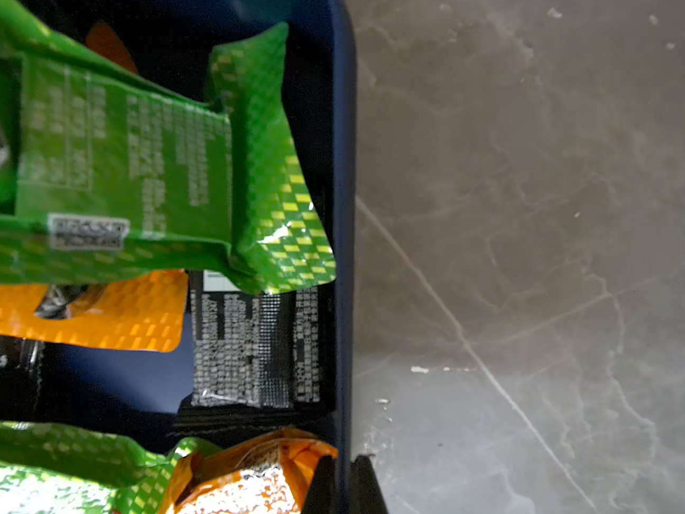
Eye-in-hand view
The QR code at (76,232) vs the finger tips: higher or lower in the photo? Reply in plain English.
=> In the photo, the QR code at (76,232) appears higher than the finger tips.
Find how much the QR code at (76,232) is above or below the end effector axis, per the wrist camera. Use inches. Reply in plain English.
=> Looking through the wrist camera, the vertical separation between the gripper's forward line and the QR code at (76,232) is 2.3 inches up.
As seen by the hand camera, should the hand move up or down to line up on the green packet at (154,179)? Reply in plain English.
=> Aiming the end effector at the green packet at (154,179) requires, in the camera image, a move up.
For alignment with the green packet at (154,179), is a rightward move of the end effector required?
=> No.
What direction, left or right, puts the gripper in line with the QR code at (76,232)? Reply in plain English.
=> The QR code at (76,232) lies to the gripper's left.
